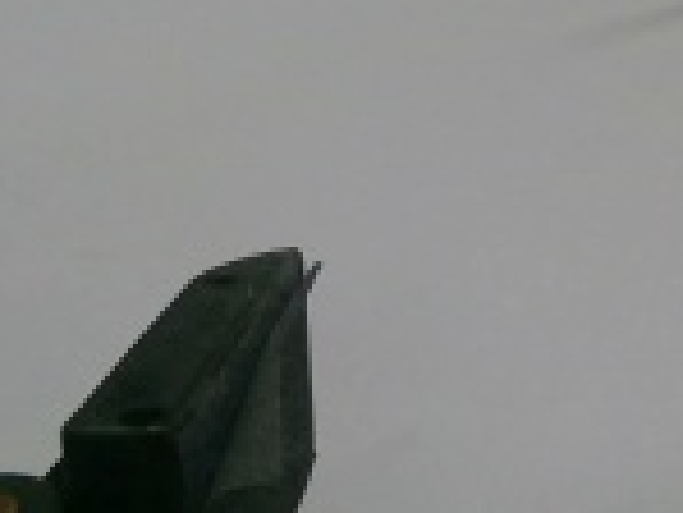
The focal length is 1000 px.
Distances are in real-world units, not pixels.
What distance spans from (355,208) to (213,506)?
18.8cm

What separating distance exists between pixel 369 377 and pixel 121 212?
0.261ft

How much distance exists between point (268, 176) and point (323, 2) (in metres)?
0.098

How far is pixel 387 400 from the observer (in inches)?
8.30

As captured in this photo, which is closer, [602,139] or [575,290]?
[575,290]

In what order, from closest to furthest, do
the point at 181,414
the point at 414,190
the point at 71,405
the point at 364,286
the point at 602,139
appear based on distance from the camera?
the point at 181,414 < the point at 71,405 < the point at 364,286 < the point at 414,190 < the point at 602,139

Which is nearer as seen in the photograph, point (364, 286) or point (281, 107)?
point (364, 286)

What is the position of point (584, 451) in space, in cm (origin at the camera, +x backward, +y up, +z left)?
(-20.2, -4.1, -5.1)

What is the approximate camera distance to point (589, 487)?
0.195 m

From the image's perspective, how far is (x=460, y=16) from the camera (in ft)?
1.106

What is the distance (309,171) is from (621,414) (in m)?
0.108

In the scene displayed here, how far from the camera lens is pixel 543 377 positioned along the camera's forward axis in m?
0.217

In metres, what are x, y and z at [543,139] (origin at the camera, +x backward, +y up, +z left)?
(-0.285, 0.034, -0.059)

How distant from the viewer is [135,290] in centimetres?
23.4

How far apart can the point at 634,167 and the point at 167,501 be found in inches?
9.12

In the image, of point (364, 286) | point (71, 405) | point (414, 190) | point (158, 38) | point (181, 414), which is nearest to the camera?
point (181, 414)

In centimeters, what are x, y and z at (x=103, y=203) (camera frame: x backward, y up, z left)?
(-25.7, 1.3, 5.7)

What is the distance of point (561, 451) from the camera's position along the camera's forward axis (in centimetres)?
20.2

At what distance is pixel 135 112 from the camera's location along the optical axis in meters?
0.287

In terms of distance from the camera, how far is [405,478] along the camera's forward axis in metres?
0.196

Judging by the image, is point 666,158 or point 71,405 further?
point 666,158

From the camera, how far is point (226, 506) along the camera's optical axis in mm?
76

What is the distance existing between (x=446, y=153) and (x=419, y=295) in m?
0.059
